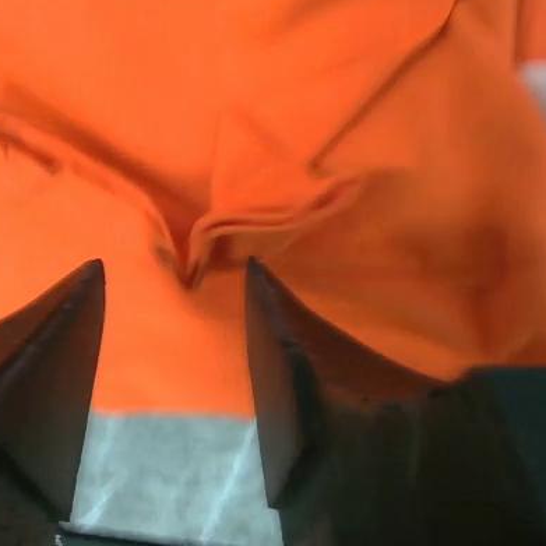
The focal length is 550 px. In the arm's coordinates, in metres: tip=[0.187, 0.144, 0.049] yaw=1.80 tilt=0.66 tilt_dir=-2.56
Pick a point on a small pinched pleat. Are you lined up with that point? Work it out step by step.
Small pinched pleat: at (203, 242)
Spot straight below the gripper: (202, 240)
Error right in the picture ≈ 0.000 m
Error up in the picture ≈ 0.000 m
Picture right, in the arm's axes = (cos(yaw), sin(yaw)) = (cos(1.80), sin(1.80)) = (-0.227, 0.974)
Picture up, in the arm's axes = (-sin(yaw), cos(yaw)) = (-0.974, -0.227)
Move = error right × picture right + error up × picture up = 0.000 × (-0.227, 0.974) + 0.000 × (-0.974, -0.227) = (0.000, 0.000) m
Target = tip + move = (0.187, 0.144) + (0.000, 0.000) = (0.187, 0.144) m
Length of the move = √(0.000² + 0.000²) = 0.000 m
Lined up (within 0.02 m)? 0.000 < 0.02, so yes
